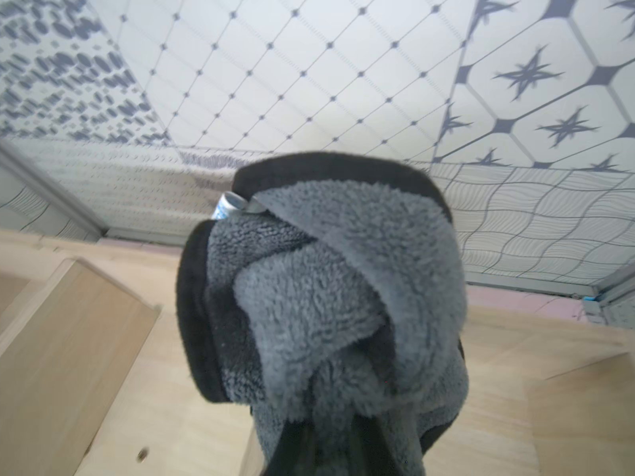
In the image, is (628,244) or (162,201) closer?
(628,244)

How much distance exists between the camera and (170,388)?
10.53 inches

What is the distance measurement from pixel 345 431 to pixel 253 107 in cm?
38.2

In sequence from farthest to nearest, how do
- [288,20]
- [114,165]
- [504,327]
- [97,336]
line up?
[114,165], [288,20], [97,336], [504,327]

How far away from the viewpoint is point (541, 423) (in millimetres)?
204

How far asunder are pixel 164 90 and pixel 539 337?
490mm

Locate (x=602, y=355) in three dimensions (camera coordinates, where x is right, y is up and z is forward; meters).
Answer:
(0.173, -0.066, 0.155)

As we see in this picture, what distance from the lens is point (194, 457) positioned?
0.776 feet

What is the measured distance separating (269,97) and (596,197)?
47.3 cm

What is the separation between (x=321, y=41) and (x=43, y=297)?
0.327 metres

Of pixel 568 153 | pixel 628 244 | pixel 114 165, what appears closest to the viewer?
pixel 568 153

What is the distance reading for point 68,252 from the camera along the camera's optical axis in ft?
0.731

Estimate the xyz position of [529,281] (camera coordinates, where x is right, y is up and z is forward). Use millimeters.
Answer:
(440, -83, 534)

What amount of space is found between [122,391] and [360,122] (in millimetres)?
384

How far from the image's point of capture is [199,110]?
39.6 centimetres

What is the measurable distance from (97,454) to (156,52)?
409 millimetres

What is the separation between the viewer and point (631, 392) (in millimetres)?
140

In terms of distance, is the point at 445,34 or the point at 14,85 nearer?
the point at 445,34

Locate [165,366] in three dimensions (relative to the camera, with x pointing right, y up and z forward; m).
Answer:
(-0.153, -0.122, 0.278)

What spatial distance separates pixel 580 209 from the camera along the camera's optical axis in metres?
0.380

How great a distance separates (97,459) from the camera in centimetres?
24.3

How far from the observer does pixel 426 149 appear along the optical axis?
1.177ft

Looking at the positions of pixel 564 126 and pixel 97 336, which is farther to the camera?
pixel 564 126
